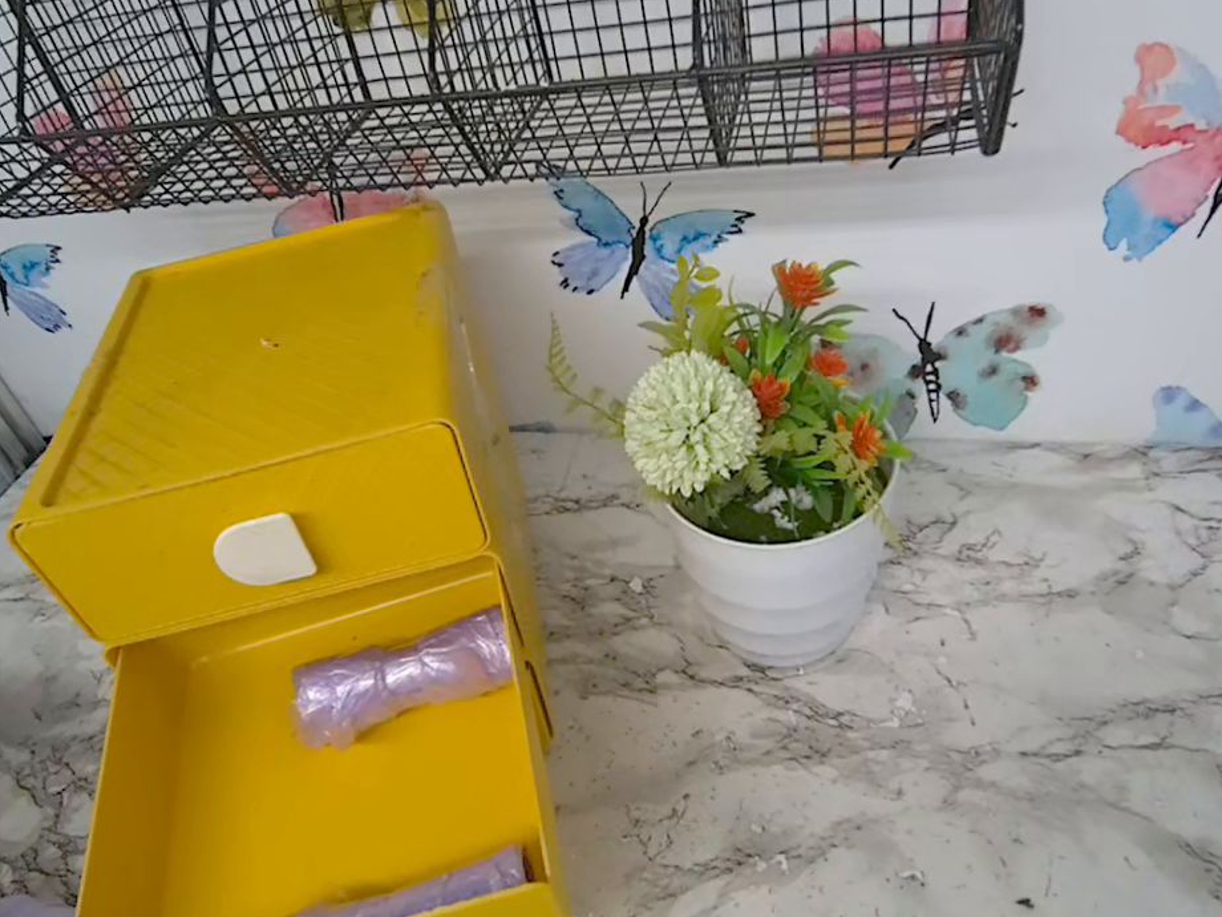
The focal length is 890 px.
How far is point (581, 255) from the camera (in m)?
0.612
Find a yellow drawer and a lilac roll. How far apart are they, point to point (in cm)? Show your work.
Yellow drawer: pixel (243, 828), depth ≈ 41.4 cm
Lilac roll: pixel (456, 662), depth ≈ 42.0 cm
Offset in the image plane ≈ 12.1 cm
Depth offset = 42.0 - 41.4 = 0.6 cm
Straight-line distance = √(offset in the image plane² + depth offset²) = √(12.1² + 0.6²) = 12.1 cm
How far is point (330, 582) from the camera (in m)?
0.401
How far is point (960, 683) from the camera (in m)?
0.496
